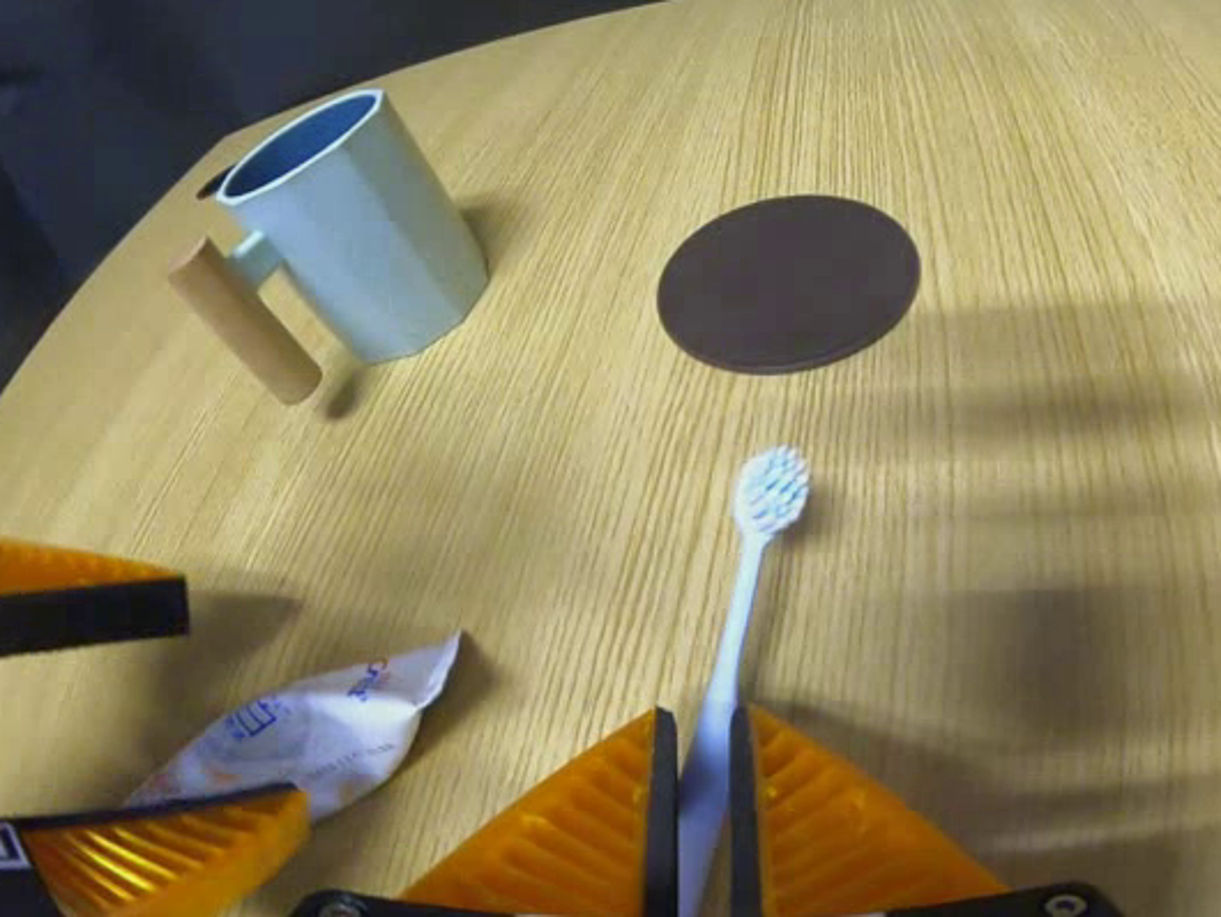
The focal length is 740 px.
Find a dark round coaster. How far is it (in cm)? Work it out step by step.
Position in the image: (791, 279)
Edge pixels: (660, 284), (918, 284)
Size in the image = 918 - 660 = 258 px
Actual size ≈ 8.5 cm
Distance from the camera = focal length · actual size / size in the image = 740 · 8.5 / 258 = 24.4 cm
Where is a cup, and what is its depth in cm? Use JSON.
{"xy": [342, 206], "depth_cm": 21.2}
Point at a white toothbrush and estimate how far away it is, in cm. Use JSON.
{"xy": [770, 487], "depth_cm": 17.6}
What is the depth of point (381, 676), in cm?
16.2
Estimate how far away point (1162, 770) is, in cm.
11.4
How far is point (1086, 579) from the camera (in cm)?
14.8
